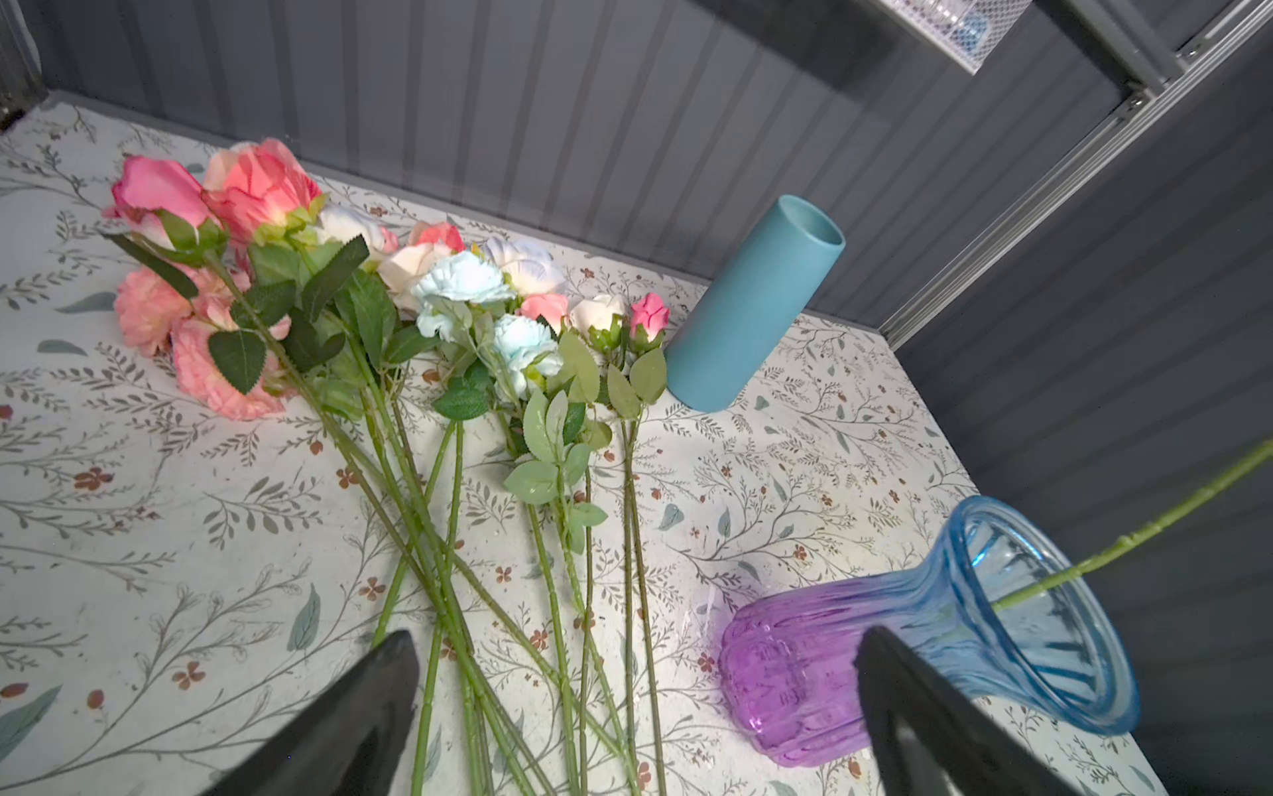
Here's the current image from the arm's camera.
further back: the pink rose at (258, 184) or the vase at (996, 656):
The pink rose.
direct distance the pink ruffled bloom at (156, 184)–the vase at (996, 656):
20 inches.
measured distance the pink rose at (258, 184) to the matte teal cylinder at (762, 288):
15 inches.
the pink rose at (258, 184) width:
3 inches.
